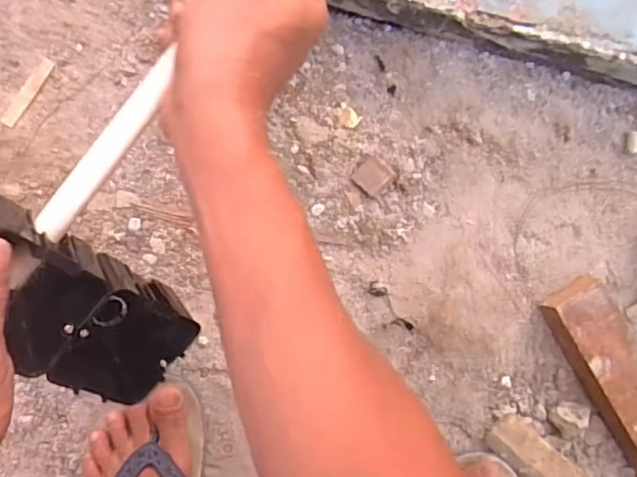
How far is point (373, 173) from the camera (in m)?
0.523
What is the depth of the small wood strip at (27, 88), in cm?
53.4
